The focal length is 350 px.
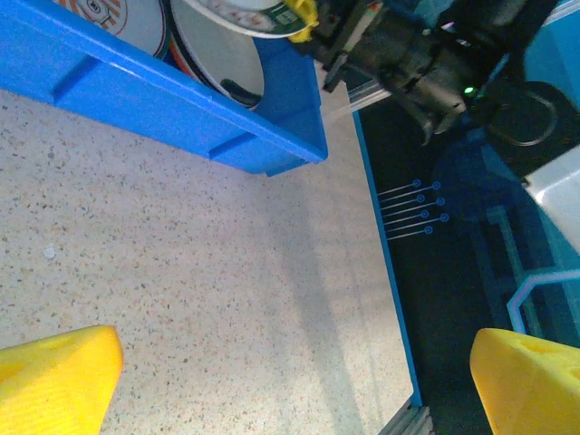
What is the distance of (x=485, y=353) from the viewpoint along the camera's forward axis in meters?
0.09

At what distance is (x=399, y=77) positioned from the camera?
0.920ft

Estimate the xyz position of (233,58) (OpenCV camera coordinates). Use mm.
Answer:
(-70, -195, 433)

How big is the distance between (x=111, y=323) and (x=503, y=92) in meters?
0.33

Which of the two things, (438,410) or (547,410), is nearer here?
(547,410)

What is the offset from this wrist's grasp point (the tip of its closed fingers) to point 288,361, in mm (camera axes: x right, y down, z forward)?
(-3, 133, 316)

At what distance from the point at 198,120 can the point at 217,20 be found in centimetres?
8.5

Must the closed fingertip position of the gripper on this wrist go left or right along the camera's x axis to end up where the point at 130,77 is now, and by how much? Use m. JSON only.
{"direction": "left", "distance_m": 0.105}

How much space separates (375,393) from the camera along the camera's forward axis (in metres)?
0.57

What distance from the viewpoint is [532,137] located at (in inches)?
9.98

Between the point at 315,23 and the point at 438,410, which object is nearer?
the point at 315,23

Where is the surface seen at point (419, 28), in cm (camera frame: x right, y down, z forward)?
(9.9, -14.4, 26.7)

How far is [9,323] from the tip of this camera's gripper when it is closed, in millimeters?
205

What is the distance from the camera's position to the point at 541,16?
25.1 cm

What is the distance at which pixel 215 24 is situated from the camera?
1.357 ft

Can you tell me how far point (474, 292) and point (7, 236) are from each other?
758 mm

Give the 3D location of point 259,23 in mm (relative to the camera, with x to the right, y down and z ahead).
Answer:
(-22, -140, 252)

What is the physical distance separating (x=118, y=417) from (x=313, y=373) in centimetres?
25.5

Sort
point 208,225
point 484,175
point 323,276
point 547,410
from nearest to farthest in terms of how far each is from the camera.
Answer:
point 547,410 < point 208,225 < point 323,276 < point 484,175

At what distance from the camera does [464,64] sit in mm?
268

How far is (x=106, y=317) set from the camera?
0.25 m

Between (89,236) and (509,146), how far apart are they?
0.32m

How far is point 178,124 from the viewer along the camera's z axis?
0.991 ft

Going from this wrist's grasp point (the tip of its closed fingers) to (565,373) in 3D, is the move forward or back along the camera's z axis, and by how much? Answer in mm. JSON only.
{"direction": "back", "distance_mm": 27}

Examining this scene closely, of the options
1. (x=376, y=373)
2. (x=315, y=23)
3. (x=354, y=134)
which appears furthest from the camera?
(x=354, y=134)

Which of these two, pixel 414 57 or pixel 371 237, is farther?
pixel 371 237

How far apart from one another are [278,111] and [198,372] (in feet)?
1.01
